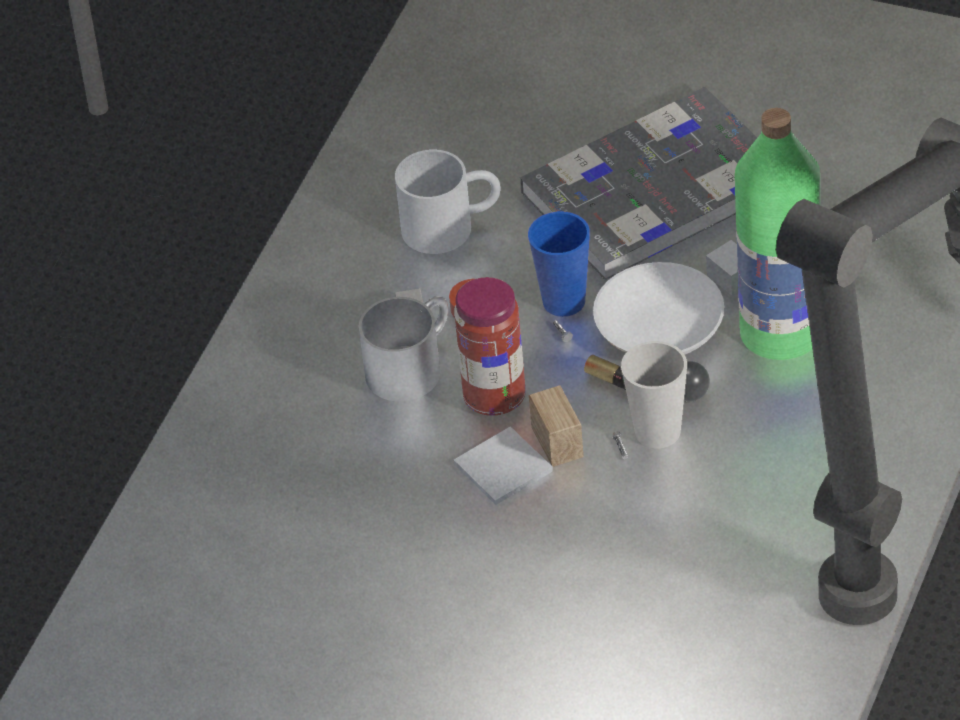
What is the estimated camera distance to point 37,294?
5.644 m

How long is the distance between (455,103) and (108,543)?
0.735m

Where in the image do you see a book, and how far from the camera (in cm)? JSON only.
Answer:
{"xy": [648, 181], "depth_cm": 451.2}

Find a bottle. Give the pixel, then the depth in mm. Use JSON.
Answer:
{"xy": [758, 223], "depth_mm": 4207}

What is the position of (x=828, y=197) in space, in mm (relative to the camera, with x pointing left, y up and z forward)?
(-384, 179, 4510)

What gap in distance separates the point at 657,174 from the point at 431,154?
0.828ft

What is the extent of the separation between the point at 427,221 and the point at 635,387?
0.382m

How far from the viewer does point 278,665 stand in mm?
4104

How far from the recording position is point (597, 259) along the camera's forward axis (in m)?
4.444

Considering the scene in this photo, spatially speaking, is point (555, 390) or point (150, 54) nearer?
point (555, 390)

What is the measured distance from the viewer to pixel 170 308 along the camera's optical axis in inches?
220.77

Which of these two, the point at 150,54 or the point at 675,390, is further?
the point at 150,54

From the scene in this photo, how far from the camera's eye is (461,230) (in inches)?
176.57

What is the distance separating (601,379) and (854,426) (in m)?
0.520

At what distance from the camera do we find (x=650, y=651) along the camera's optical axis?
4083 mm

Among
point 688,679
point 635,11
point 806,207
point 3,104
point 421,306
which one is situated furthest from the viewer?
point 3,104

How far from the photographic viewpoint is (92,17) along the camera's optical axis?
6.036 meters

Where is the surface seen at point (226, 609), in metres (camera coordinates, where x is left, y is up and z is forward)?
(0.258, -0.254, 4.159)

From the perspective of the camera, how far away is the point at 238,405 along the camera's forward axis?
4355mm
